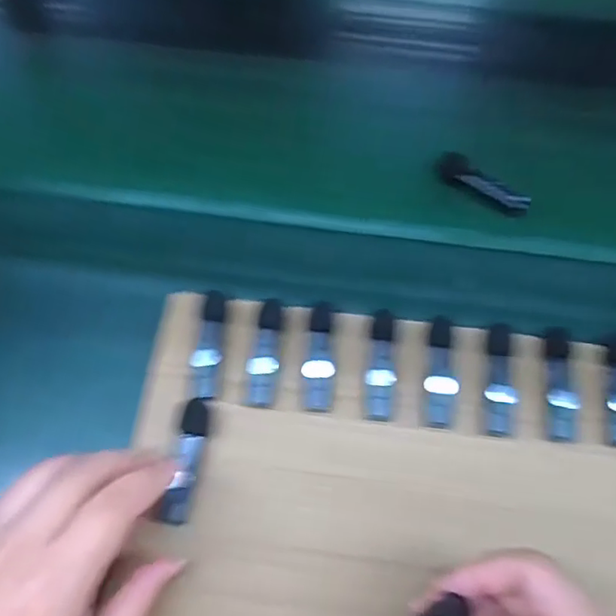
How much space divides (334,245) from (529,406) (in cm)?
16.4

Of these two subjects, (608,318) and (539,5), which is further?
(539,5)

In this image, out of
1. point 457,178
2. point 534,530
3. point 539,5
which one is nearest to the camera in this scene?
point 534,530

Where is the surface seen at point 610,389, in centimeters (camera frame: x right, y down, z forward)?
(17.1, 4.6, 33.4)

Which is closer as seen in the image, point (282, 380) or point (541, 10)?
point (282, 380)

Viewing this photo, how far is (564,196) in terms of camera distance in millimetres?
1072

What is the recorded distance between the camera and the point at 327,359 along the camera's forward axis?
1.111 feet

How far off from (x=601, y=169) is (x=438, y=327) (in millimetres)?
842

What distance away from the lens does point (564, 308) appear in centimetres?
35.6

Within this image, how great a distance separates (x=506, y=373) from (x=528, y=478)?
0.058 m

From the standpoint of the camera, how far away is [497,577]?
252mm

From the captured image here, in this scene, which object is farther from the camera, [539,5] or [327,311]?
[539,5]

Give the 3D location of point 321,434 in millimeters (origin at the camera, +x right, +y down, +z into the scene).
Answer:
(8, 71, 331)

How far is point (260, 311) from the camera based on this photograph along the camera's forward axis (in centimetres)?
34.9

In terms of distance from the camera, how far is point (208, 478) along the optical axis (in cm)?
32.0

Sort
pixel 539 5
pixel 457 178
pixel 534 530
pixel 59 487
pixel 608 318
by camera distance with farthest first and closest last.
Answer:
pixel 539 5 > pixel 457 178 > pixel 608 318 > pixel 534 530 > pixel 59 487

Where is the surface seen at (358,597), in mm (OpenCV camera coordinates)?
(26, 150, 304)

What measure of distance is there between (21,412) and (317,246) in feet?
0.941

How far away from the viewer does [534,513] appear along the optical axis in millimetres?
317

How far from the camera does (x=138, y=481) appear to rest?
10.20 inches

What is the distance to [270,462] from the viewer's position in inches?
12.84

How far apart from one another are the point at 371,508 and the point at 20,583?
0.173 m

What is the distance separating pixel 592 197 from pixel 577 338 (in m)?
0.813
